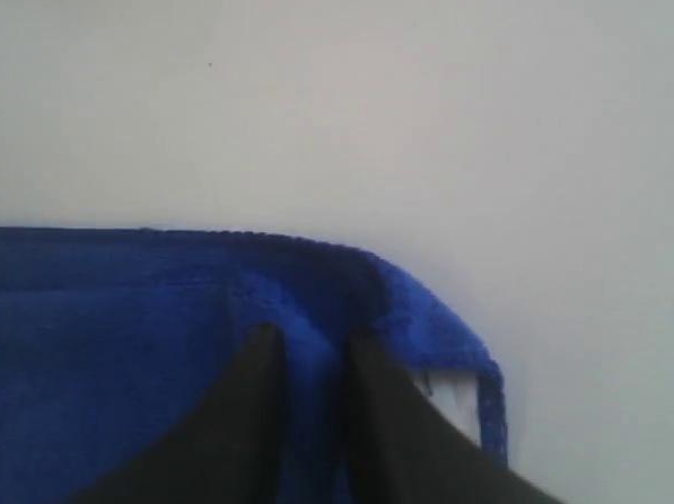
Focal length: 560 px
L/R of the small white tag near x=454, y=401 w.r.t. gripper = Right.
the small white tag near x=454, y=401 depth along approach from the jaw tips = 0.8 centimeters.
